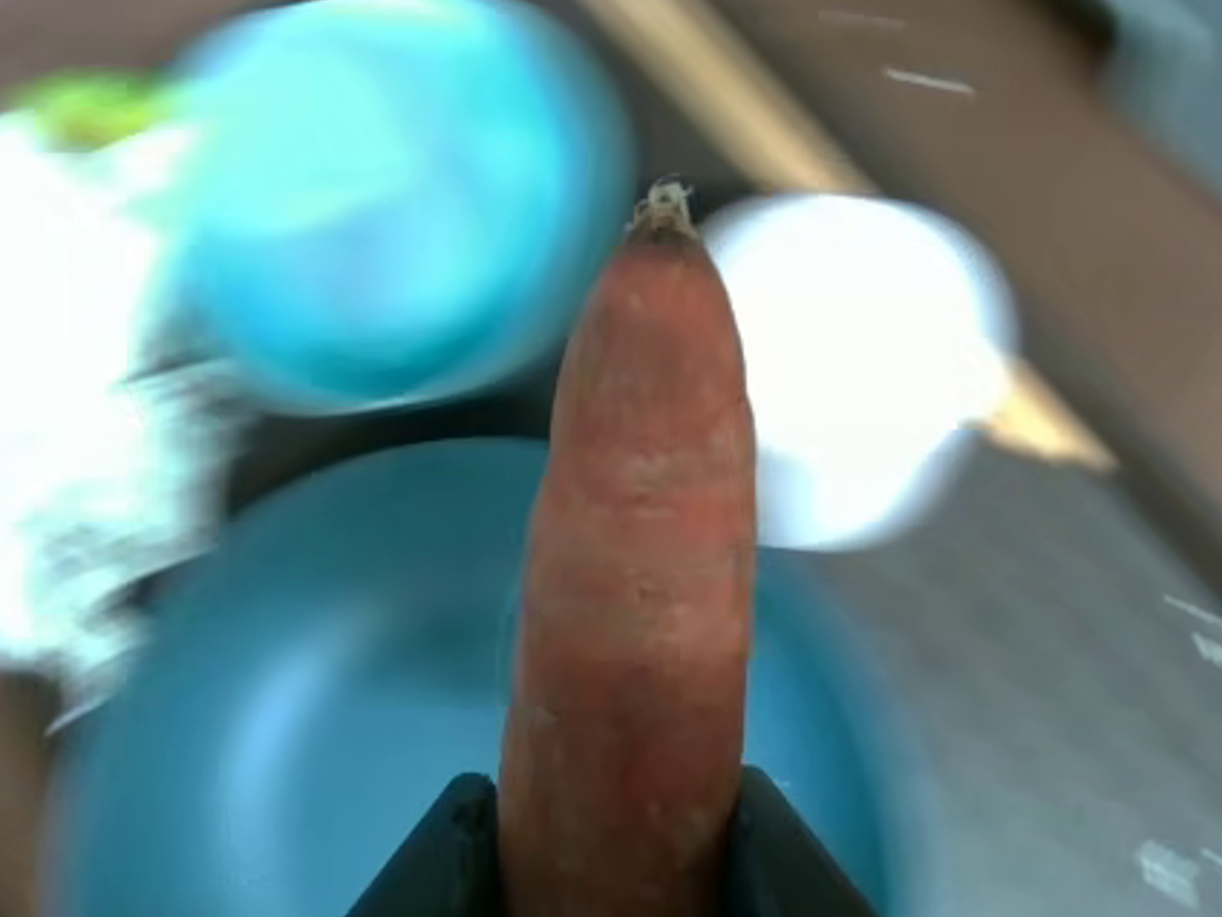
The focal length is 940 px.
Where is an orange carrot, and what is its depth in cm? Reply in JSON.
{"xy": [623, 731], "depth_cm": 7.3}
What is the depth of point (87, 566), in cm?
27.0
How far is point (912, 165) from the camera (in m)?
0.274
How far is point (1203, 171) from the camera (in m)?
0.261
